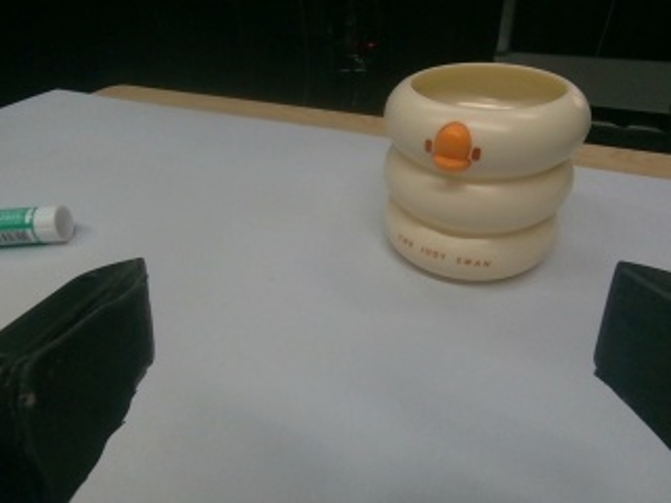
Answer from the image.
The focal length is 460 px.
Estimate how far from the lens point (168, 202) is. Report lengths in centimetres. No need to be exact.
35 cm
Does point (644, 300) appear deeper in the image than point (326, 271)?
Nope
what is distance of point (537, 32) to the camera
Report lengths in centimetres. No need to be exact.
157 cm
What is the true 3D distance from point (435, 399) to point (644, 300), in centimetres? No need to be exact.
13 cm
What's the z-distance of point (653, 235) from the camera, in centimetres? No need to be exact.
29 cm
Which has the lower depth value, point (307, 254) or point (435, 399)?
Point (435, 399)
